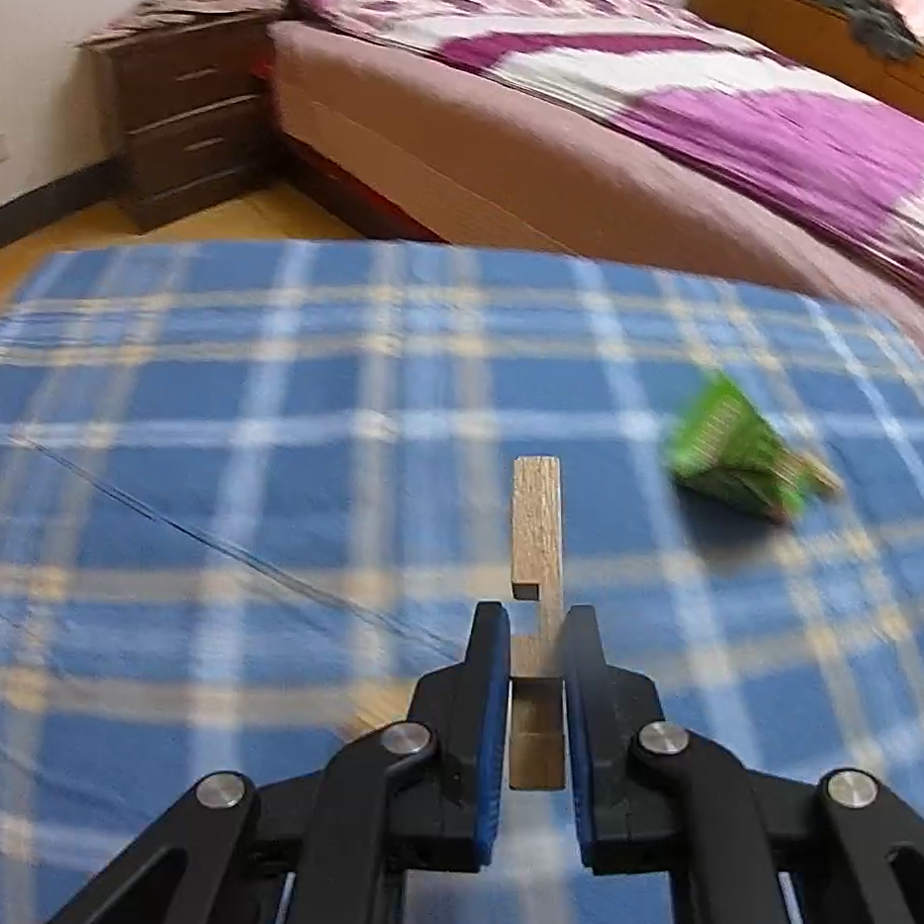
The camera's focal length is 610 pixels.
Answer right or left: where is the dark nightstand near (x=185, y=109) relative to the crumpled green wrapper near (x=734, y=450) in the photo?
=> left
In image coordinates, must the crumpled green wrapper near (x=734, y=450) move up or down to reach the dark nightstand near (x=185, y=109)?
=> up
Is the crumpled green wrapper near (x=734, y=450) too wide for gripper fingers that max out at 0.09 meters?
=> no
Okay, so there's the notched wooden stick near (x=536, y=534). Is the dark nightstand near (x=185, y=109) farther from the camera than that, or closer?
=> farther
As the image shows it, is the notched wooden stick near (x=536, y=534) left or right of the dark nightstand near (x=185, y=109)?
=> right
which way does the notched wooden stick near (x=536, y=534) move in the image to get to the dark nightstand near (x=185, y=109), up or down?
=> up
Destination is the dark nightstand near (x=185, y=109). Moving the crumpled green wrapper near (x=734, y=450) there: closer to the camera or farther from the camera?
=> farther
